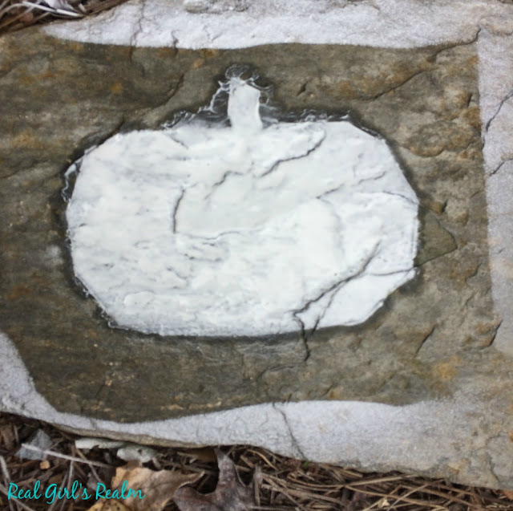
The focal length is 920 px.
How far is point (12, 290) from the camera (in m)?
0.589
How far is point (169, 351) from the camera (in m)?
0.597
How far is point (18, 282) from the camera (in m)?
0.589
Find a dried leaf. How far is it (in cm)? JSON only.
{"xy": [222, 493], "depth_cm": 63.5}
